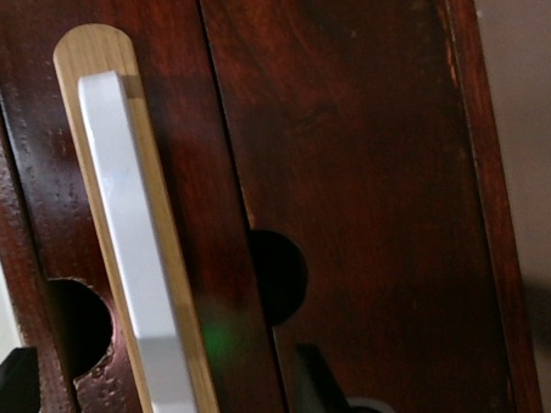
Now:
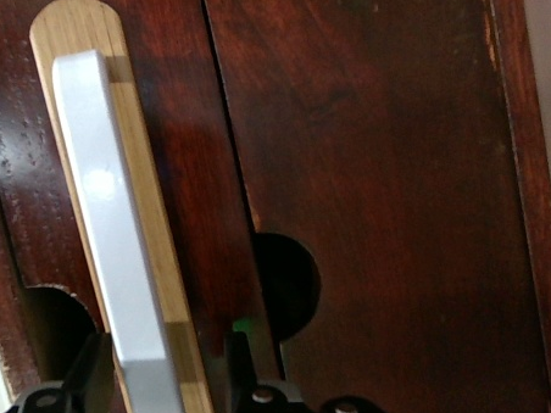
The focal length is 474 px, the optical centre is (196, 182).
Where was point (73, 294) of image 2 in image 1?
[90, 285]
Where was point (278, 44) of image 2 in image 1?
[269, 65]
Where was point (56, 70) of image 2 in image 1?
[82, 88]
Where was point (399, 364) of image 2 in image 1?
[377, 346]
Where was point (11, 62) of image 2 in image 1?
[36, 80]
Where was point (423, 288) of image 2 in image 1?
[398, 278]
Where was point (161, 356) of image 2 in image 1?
[173, 337]
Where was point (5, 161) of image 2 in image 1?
[30, 167]
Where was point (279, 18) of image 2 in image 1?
[270, 43]
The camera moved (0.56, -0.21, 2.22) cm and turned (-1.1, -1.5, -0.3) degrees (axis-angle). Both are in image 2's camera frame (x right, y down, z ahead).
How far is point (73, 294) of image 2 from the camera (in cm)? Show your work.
Match in image 1: (90, 285)
Lens distortion: small
Corrected for the turn = (90, 285) rotated by (1.1, 1.5, 0.3) degrees = (103, 274)
Parallax in x = 103 - 73 = 30 px
Pixels from centre = 103 - 196 = -93 px
Depth = (focal length * move right - pixels from centre * move ahead) / parallax = (474 * 0.56 - (-93) * 2.22) / 30 = (265.44 - (-206.46)) / 30 = 471.9 / 30 = 15.7 cm
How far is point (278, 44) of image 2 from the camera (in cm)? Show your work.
Match in image 1: (269, 65)
Lens distortion: small
Corrected for the turn = (269, 65) rotated by (1.1, 1.5, 0.3) degrees = (283, 55)
Parallax in y = 55 - 44 = 11 px
Pixels from centre = 55 - 182 = -127 px
Depth = (focal length * move down - pixels from centre * move ahead) / parallax = (474 * (-0.21) - (-127) * 2.22) / 11 = (-99.54 - (-281.94)) / 11 = 182.4 / 11 = 16.6 cm
